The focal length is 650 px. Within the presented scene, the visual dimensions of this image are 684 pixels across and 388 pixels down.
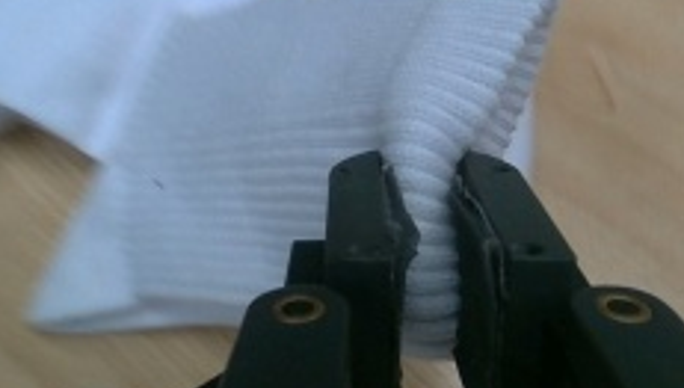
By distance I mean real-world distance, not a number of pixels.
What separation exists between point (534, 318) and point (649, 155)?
0.118 m

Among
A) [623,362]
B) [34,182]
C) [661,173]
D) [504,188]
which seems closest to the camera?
[623,362]

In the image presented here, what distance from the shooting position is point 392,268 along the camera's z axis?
0.076 m

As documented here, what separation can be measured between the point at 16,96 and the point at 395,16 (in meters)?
0.102

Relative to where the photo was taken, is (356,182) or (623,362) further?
(356,182)

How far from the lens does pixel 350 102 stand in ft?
0.459

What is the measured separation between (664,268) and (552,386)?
101 mm

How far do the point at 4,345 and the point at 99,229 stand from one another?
39 millimetres

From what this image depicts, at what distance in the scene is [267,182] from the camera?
143 millimetres

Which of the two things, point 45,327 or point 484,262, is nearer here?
point 484,262

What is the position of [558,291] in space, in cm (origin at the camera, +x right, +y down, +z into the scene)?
(2.5, 1.1, 7.4)

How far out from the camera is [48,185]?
7.47 inches

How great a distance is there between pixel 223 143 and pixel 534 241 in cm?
9.6

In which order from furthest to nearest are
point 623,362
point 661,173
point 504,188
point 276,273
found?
point 661,173, point 276,273, point 504,188, point 623,362

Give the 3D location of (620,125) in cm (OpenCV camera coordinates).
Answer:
(7.8, -1.9, 17.6)

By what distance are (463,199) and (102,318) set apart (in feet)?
0.365

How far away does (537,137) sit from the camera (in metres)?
0.178

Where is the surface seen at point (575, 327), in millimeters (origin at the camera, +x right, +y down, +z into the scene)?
(25, 14, 69)

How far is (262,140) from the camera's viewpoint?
14.9 cm

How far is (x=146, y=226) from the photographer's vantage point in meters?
0.163

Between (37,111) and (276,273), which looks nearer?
(276,273)

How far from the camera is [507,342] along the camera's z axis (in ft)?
0.248

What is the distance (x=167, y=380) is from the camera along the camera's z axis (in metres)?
0.163
